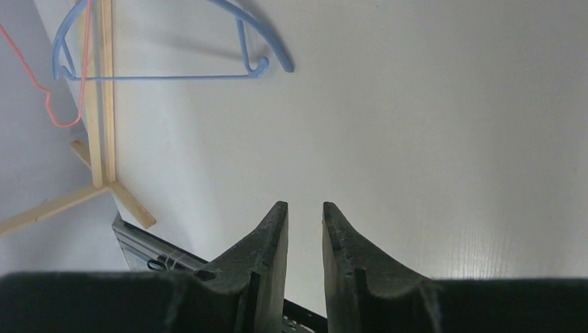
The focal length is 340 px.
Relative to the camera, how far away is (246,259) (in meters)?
0.085

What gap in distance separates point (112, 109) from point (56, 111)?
0.789 feet

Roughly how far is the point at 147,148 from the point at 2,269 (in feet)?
1.482

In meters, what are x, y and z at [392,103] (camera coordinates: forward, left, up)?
(0.290, -0.085, 0.054)

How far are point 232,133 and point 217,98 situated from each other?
47 millimetres

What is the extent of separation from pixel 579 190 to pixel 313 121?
0.227 m

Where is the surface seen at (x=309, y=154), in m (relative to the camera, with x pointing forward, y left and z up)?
(0.374, -0.017, 0.013)

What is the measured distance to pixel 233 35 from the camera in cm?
37.2

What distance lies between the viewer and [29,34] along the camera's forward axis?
2.284 ft

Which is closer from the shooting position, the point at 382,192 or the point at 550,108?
the point at 550,108

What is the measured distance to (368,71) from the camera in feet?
0.957

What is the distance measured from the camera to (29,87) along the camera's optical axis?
2.336ft

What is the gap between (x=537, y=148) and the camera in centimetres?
23.5

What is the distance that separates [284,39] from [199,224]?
1.253ft

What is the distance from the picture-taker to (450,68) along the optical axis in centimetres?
25.0

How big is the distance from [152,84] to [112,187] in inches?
12.75

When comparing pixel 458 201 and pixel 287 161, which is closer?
pixel 458 201

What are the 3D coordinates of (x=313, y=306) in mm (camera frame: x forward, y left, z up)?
(493, -29, -202)

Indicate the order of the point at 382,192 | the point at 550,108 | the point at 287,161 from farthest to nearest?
the point at 287,161 → the point at 382,192 → the point at 550,108

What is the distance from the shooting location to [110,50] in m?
0.531

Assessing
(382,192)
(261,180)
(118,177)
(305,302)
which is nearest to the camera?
(382,192)

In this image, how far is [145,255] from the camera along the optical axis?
0.825 metres

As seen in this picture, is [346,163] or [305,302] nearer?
[346,163]
